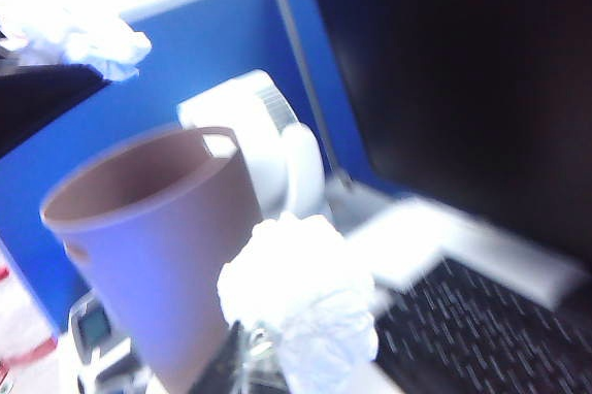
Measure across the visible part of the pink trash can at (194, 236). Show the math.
True size: about 17.4 cm
Opposite edges: (102, 302), (255, 194)
Apparent size = sqrt((255 - 102)^2 + (302 - 194)^2) = 187 px
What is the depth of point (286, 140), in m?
0.664
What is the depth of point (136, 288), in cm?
41.4
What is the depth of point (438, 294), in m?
0.508
